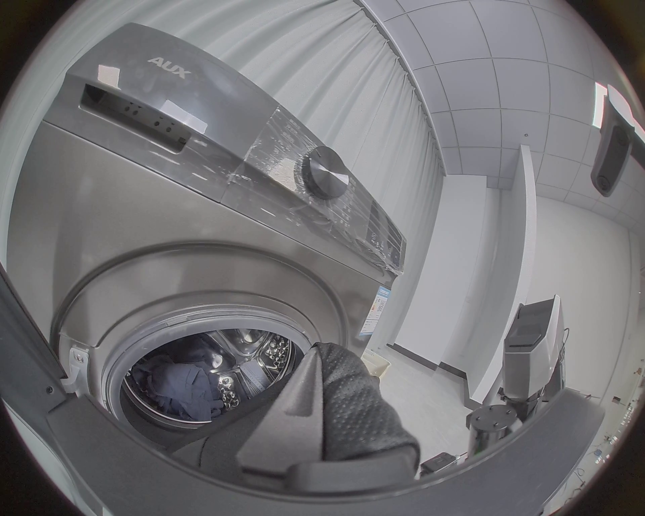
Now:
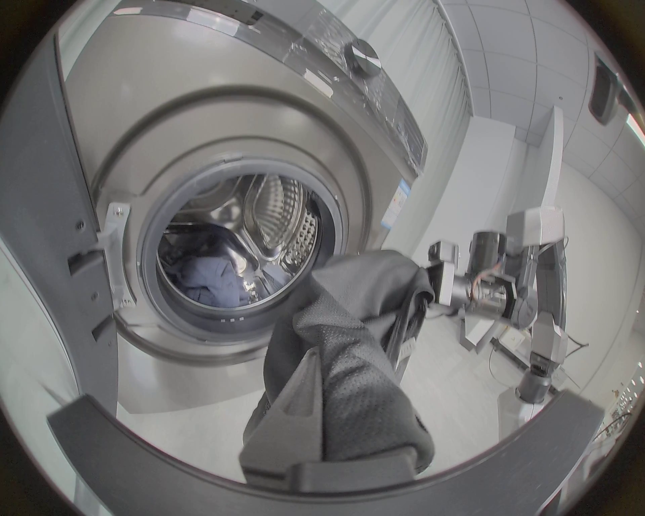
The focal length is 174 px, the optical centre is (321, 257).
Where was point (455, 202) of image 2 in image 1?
[438, 262]
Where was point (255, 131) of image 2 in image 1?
[200, 286]
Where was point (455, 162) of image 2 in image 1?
[433, 223]
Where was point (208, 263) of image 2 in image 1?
[178, 371]
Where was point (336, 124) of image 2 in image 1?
[296, 262]
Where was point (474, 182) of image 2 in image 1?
[454, 240]
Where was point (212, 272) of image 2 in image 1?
[182, 382]
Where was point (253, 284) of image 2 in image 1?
[229, 381]
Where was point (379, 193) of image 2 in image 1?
[354, 313]
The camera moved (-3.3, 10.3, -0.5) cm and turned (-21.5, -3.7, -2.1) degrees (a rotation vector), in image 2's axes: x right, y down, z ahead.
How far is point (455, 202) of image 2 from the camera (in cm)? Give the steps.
Same point in image 1: (438, 262)
Lens distortion: too large to triangulate
Depth by eye ~ 194.9 cm
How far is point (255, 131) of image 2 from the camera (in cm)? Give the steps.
Same point in image 1: (200, 286)
Lens distortion: too large to triangulate
Depth by eye ~ 15.3 cm
